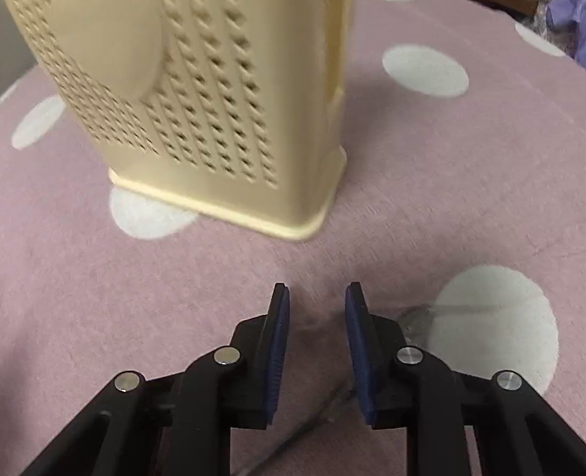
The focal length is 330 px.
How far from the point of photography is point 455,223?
0.148 meters

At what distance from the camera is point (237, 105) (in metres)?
0.088

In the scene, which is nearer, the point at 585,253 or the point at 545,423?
the point at 545,423

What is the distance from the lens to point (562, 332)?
0.373ft

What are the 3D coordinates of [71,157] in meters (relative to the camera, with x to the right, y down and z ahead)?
(-0.160, -0.053, 0.195)

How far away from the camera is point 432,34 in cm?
23.9

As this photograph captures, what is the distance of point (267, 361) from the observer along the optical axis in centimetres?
7.9

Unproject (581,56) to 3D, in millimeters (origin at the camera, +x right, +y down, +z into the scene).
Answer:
(479, -292, 327)

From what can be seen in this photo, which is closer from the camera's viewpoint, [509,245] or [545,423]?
[545,423]

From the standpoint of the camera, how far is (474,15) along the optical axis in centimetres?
26.6

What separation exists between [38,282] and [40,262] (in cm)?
1.3

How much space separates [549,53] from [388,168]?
27.6 centimetres

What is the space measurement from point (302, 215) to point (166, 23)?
9.2 centimetres

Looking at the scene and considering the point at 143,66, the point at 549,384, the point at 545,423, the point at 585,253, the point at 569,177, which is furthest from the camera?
the point at 569,177

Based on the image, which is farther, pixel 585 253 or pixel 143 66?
pixel 585 253

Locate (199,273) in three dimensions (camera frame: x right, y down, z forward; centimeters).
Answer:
(-4.3, 1.6, 14.7)

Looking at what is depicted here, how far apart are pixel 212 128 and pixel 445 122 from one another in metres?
0.149

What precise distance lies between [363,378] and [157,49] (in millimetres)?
104

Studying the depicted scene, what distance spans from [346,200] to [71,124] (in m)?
0.228

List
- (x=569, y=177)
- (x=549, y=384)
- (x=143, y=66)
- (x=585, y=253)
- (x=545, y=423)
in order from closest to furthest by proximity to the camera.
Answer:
(x=545, y=423), (x=143, y=66), (x=549, y=384), (x=585, y=253), (x=569, y=177)

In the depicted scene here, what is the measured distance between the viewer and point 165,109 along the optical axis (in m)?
0.101

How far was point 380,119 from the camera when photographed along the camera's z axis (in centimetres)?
18.5

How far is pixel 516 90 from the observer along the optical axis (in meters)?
0.197
